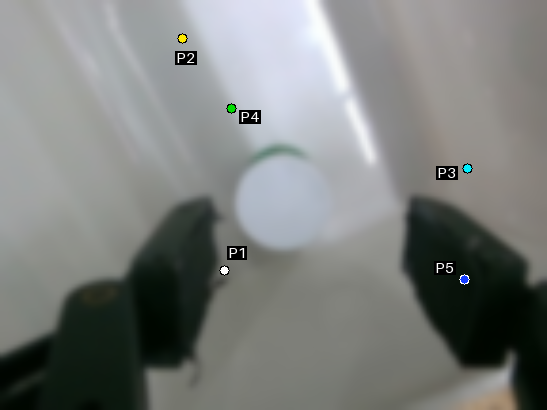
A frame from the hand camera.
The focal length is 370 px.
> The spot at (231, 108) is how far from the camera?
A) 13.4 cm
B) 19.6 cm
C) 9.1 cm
B
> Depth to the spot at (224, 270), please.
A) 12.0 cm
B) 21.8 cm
B
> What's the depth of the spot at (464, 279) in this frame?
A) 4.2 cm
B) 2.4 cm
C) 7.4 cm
C
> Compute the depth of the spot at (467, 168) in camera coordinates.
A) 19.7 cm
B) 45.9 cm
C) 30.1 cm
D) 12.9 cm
A
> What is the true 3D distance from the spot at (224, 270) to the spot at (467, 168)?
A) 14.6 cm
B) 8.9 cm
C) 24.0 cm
A
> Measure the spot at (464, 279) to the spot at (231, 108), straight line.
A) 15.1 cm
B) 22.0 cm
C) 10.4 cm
A
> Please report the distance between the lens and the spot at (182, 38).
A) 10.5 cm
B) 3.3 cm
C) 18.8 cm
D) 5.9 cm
C
